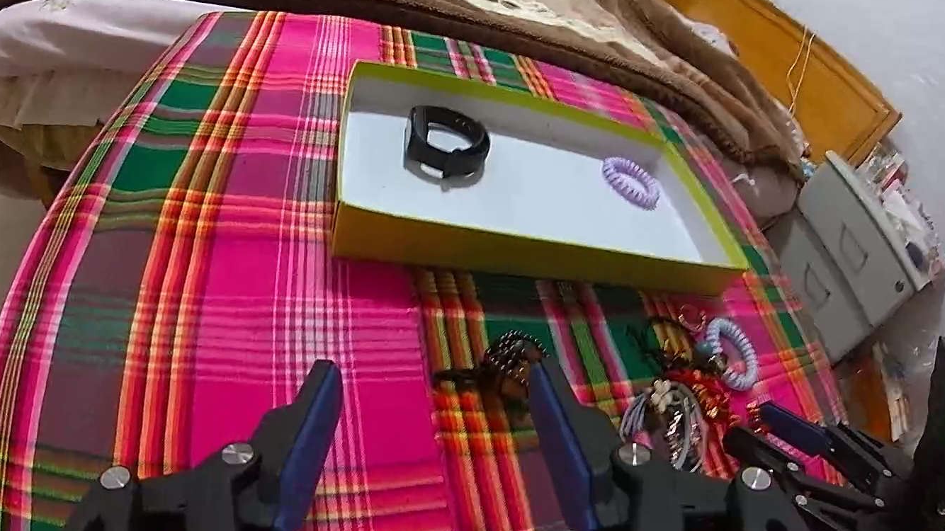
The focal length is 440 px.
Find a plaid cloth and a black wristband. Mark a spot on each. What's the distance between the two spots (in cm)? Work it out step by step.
Plaid cloth: pixel (178, 292), depth ≈ 16.5 cm
Black wristband: pixel (465, 160), depth ≈ 25.8 cm
Gap in the image plane ≈ 14.9 cm
Depth gap = 25.8 - 16.5 = 9.3 cm
Distance = √(gap in the image plane² + depth gap²) = √(14.9² + 9.3²) = 17.6 cm
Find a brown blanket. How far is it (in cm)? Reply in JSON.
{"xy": [587, 13], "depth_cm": 110.5}
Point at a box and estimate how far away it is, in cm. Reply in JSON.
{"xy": [540, 212], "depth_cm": 26.8}
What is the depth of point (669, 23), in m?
1.09
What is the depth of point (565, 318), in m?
0.22
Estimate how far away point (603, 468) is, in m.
0.07
